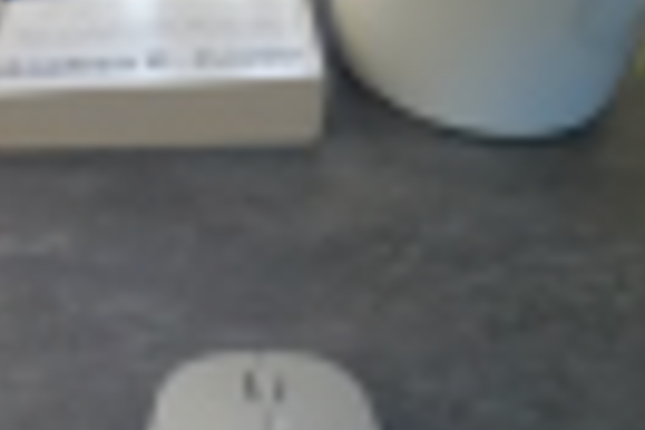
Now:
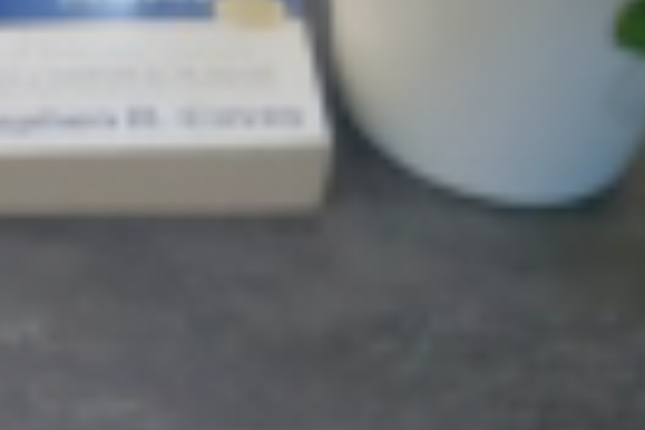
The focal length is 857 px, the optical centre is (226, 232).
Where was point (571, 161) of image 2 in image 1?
[552, 96]
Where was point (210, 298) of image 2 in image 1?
[219, 215]
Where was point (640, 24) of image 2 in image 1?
out of view
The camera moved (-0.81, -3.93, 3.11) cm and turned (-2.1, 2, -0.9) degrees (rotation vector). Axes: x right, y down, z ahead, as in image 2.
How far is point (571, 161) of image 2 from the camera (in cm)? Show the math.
In image 1: (552, 96)
Lens distortion: too large to triangulate
Depth ≈ 29.4 cm
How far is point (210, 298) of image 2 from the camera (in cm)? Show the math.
In image 1: (219, 215)
Lens distortion: small
With the camera's turn undone = (219, 215) rotated by (2.1, -2, 0.9) degrees = (190, 183)
Shift in y = 183 − 298 = -115 px
Pixels from centre = 183 − 232 = -49 px
Depth = (focal length × move down − pixels from centre × move ahead) / shift = (857 × (-3.93) − (-49) × 3.11) / (-115) = (-3368.01 − (-152.39)) / (-115) = -3215.62 / (-115) = 28.0 cm
